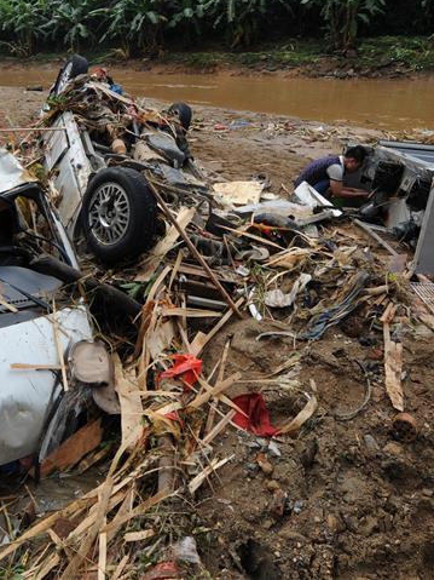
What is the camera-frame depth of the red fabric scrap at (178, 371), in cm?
336.3
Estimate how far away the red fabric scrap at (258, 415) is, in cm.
303.3
